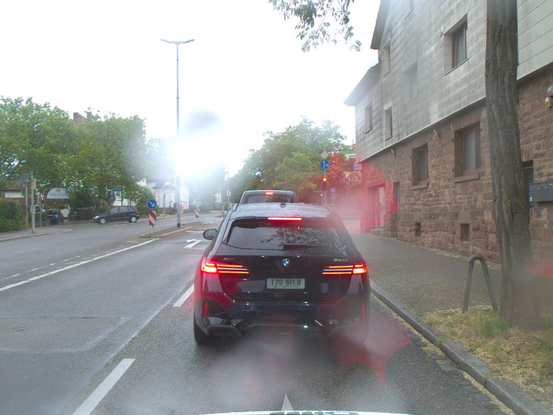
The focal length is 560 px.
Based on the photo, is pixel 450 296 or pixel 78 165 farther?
pixel 78 165

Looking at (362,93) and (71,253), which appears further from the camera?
(362,93)

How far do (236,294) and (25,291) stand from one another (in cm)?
606

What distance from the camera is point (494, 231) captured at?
1262 centimetres

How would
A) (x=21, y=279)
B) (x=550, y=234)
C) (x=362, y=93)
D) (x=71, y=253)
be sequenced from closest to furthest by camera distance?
(x=550, y=234) < (x=21, y=279) < (x=71, y=253) < (x=362, y=93)

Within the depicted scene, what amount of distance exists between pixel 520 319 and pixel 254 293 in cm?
272

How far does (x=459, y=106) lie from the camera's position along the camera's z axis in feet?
46.4

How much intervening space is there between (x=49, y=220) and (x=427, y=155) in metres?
48.3

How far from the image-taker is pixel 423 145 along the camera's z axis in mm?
18180

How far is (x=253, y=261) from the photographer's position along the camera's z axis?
5.33 metres

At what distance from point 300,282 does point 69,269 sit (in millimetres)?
9026

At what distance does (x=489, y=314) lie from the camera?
666 centimetres

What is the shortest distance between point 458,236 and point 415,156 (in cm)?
487

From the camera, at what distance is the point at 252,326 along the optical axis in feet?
16.9

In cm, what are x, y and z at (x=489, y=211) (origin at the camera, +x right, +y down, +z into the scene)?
(493, 8, 1280)

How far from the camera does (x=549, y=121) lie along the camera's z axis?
34.3 feet

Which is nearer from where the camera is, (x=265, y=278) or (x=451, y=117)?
(x=265, y=278)

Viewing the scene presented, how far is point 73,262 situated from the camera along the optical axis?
1414cm

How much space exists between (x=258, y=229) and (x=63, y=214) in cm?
6770

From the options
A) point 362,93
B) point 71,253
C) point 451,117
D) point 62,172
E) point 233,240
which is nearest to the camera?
point 233,240

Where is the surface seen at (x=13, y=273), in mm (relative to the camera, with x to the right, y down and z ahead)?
(-5603, 1344, 11997)

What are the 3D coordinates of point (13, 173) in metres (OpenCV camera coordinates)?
(-26.18, -3.22, 55.95)

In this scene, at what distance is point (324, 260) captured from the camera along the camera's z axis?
17.6 ft
